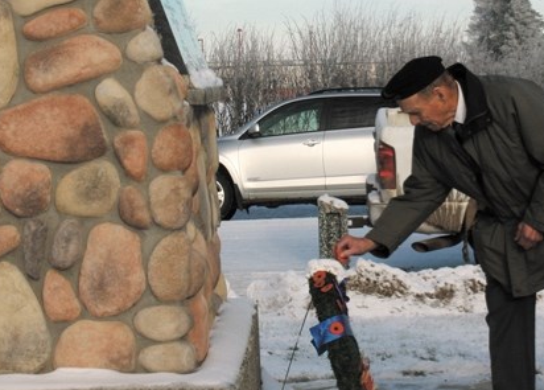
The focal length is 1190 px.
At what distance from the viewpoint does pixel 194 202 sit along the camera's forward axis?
4062 mm

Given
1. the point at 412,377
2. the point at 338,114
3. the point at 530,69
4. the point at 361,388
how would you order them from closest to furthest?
the point at 361,388
the point at 412,377
the point at 338,114
the point at 530,69

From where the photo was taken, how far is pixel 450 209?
9.49m

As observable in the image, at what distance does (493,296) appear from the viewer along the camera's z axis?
15.3 ft

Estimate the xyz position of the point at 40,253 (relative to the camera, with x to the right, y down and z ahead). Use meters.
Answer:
(-0.72, 0.18, 3.76)

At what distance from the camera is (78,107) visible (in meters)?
3.69

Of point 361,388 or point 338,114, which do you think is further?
point 338,114

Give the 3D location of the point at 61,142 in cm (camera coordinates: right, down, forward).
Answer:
(-65, -16, 370)

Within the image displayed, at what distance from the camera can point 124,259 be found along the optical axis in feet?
12.3

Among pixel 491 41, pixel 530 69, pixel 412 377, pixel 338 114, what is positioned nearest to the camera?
pixel 412 377

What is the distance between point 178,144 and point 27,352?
805 mm

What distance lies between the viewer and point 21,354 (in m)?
3.80

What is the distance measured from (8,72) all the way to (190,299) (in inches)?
36.3

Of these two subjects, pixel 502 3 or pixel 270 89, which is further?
pixel 502 3

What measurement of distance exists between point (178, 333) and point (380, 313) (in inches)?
156

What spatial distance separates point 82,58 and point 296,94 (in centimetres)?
2217

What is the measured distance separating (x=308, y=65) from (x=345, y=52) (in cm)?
122

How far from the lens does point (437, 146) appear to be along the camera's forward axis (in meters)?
4.59

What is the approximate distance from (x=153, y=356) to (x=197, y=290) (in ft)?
0.90

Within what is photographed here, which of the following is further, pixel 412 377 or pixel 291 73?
pixel 291 73

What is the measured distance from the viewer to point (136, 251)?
12.3 ft

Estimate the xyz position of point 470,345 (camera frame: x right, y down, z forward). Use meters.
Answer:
(1.08, 0.82, 6.49)

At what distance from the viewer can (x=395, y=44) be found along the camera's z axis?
2840 centimetres
